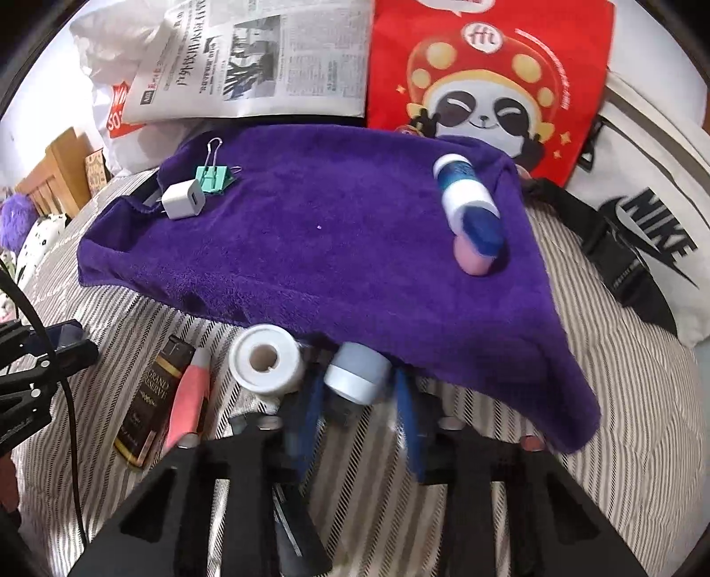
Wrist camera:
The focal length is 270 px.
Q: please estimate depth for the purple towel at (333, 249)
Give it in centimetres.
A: The purple towel at (333, 249) sits about 17.1 cm away.
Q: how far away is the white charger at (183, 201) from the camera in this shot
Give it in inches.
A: Roughly 6.9 in from the viewpoint.
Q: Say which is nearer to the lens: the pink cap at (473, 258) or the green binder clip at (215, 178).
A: Closer: the pink cap
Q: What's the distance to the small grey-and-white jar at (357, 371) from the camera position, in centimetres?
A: About 10.7 cm from the camera.
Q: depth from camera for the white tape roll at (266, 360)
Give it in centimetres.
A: It's about 10.4 cm away.
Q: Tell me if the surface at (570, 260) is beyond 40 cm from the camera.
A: no
